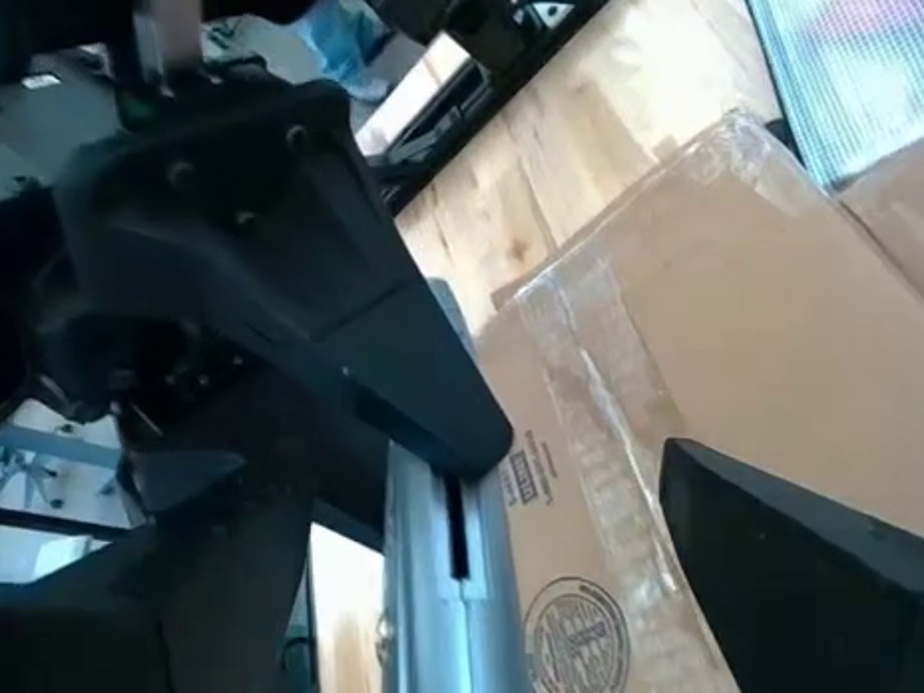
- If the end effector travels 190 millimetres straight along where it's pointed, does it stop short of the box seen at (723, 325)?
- no
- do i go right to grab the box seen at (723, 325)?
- yes
